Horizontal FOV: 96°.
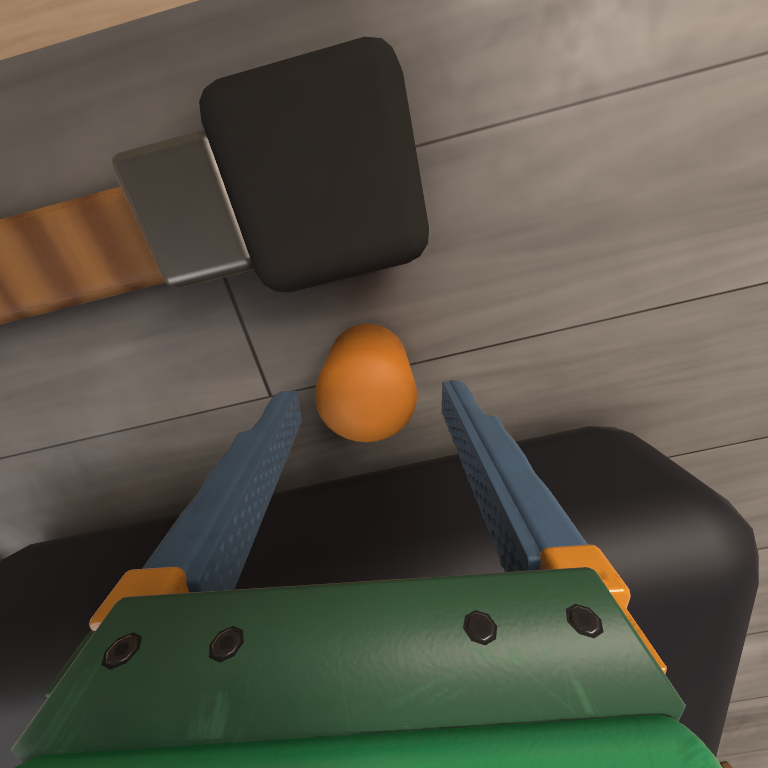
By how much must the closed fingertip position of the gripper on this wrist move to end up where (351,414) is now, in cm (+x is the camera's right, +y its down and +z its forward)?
(-0.9, 0.6, 0.0)

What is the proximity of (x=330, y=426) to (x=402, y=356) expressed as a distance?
0.172ft

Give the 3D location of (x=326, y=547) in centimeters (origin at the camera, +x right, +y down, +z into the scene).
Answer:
(-3.0, 8.6, 18.1)

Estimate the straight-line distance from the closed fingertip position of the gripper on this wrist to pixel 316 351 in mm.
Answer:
75

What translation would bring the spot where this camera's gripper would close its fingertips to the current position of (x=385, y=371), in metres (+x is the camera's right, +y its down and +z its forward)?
(0.007, -0.014, -0.005)

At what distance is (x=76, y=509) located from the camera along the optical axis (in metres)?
0.266

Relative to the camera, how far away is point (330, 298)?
0.213m

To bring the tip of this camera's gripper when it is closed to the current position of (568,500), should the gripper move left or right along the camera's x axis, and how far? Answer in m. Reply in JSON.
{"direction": "right", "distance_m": 0.099}

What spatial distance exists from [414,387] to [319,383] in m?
0.047

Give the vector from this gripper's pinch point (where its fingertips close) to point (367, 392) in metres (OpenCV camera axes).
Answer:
(-0.001, -0.004, -0.005)

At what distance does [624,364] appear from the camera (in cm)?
23.5

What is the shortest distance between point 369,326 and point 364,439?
0.239 ft

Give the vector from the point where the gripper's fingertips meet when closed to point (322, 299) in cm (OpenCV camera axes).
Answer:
(-3.2, -6.1, 4.5)

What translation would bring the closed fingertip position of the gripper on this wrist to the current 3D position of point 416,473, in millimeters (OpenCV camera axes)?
(27, 49, 52)

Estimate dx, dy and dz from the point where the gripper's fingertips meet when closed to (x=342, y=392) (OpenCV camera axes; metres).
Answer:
(-0.013, -0.004, -0.004)

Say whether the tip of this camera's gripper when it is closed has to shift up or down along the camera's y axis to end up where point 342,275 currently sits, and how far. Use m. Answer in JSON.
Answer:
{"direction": "up", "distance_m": 0.062}

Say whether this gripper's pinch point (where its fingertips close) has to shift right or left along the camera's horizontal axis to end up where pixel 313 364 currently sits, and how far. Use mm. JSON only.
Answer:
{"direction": "left", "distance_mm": 40}

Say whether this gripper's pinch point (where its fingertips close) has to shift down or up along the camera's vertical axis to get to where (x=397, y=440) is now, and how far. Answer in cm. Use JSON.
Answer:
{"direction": "down", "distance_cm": 3.3}

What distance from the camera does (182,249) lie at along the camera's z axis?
0.538 ft

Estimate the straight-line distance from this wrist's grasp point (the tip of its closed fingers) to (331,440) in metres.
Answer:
0.094
